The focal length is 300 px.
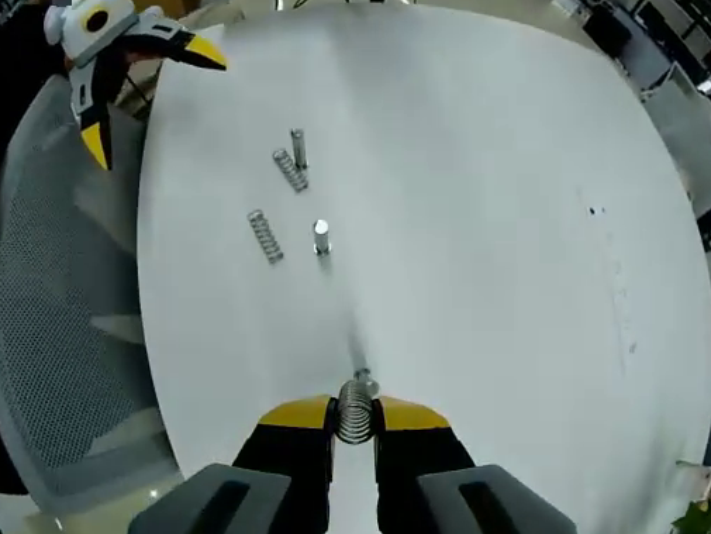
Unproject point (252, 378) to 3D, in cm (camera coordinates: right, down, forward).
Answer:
(-9.3, 10.2, 24.8)

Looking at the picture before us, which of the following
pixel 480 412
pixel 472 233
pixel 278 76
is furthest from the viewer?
pixel 278 76

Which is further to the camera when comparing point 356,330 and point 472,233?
point 472,233

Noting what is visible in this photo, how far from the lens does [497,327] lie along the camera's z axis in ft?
0.912

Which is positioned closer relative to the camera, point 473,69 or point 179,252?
point 179,252

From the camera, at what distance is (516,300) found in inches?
11.28

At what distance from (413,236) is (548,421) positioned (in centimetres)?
26.9

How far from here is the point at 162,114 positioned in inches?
12.15

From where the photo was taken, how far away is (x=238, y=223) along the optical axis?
28.1 cm

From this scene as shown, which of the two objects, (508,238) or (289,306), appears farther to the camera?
(508,238)

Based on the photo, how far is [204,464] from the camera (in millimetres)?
221

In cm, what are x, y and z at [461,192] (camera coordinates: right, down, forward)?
(11.7, -8.3, 31.0)

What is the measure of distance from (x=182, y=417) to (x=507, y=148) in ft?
1.609

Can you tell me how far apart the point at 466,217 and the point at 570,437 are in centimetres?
30.8

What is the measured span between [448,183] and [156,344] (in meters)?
0.353

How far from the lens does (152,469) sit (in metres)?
0.195

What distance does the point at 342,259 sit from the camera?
0.922 feet

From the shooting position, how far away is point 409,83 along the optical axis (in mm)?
346

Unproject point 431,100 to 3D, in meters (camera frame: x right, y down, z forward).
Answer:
(0.101, -0.219, 0.342)

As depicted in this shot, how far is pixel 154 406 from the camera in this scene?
0.240m

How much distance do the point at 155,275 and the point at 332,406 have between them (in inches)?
10.00

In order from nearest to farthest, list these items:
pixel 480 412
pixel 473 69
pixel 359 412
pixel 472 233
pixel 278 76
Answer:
pixel 359 412 < pixel 480 412 < pixel 472 233 < pixel 278 76 < pixel 473 69

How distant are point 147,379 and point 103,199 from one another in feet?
0.692
